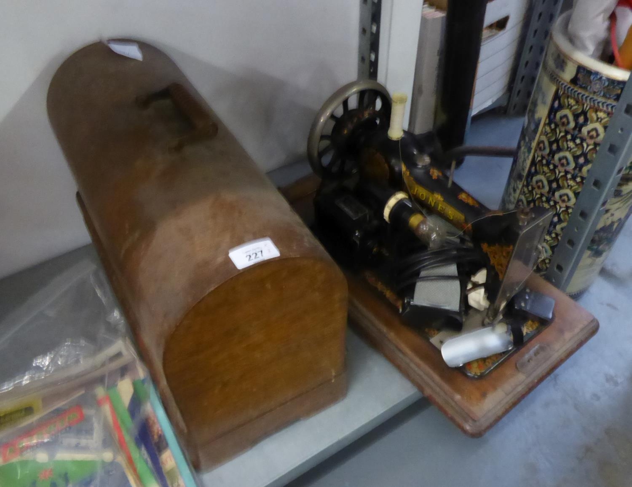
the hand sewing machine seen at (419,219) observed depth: 78.6 centimeters
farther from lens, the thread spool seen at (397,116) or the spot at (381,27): the spot at (381,27)
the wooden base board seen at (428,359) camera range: 83.9 centimeters
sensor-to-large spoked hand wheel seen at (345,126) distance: 88.8 centimeters
